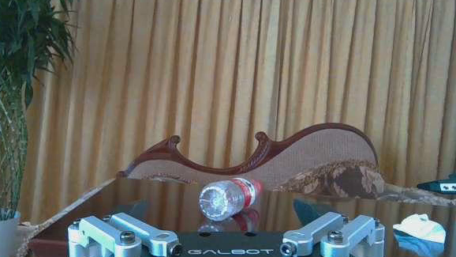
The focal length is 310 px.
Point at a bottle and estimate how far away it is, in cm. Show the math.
Position in the image: (225, 198)
Endpoints: (227, 180), (233, 213)
Span in the image = √((233 - 227)² + (213 - 180)²) = 34 px
Physical span ≈ 5.7 cm
Distance = focal length · physical span / span in the image = 310 · 5.7 / 34 = 52.0 cm
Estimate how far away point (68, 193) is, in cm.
244.4
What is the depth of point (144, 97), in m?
2.51
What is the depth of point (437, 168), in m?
2.65
